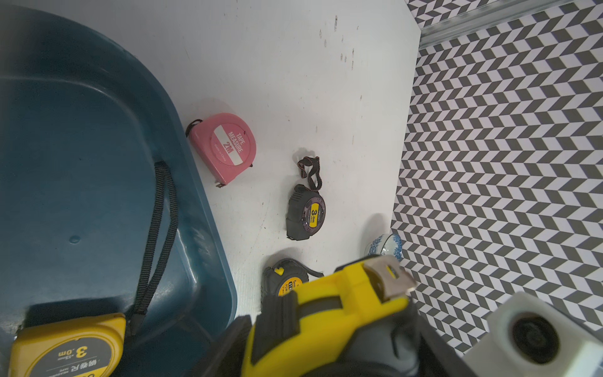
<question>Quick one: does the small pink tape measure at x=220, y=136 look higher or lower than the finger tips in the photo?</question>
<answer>higher</answer>
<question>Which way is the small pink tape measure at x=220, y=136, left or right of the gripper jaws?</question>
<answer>left</answer>
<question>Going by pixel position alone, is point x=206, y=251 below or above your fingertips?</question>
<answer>above</answer>
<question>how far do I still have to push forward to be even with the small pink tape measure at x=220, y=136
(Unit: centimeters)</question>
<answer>17.3</answer>
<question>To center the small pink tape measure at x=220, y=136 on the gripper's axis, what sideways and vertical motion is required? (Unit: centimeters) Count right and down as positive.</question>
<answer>(-10.2, -4.0)</answer>
